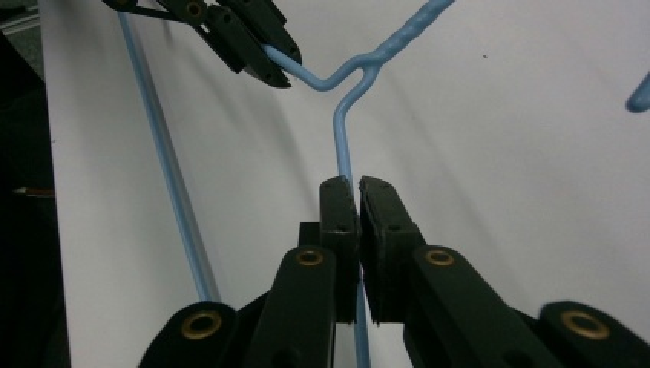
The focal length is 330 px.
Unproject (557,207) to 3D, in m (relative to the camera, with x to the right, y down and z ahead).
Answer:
(0.113, 0.011, 0.159)

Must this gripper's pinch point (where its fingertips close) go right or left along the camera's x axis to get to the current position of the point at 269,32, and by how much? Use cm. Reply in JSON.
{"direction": "left", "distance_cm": 3.1}

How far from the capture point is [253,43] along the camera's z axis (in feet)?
0.42

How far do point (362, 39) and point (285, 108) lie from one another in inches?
2.62

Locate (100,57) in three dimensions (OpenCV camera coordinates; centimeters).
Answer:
(-14.0, -8.0, 20.6)

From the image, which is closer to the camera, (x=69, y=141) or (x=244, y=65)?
(x=244, y=65)

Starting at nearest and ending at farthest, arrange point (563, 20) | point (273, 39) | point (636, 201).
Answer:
point (273, 39) → point (636, 201) → point (563, 20)

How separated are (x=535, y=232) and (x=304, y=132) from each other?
0.12 meters

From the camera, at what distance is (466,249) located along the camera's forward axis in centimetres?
15.4

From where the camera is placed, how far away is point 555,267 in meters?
0.15

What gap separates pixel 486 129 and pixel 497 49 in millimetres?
56

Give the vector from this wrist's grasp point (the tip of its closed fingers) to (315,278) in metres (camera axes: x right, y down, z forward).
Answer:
(-0.011, 0.010, -0.048)

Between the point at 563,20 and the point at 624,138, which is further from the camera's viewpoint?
the point at 563,20

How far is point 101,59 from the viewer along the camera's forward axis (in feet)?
0.68

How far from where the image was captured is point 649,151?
16.8 centimetres

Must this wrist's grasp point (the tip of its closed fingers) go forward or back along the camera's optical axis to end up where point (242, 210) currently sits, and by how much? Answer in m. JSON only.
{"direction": "forward", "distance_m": 0.054}

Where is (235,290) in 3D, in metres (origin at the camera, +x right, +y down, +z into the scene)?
(-0.040, 0.048, 0.152)

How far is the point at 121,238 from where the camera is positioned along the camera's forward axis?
0.535 feet

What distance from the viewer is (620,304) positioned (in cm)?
14.3

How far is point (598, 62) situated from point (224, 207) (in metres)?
0.22

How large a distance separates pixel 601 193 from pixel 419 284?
150 mm

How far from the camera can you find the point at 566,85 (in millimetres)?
185

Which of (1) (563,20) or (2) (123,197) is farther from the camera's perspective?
(1) (563,20)

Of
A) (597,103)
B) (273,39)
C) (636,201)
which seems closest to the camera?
(273,39)

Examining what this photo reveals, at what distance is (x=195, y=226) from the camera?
16.4 centimetres

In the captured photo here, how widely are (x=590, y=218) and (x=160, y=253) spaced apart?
207 mm

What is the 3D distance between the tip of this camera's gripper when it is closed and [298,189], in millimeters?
61
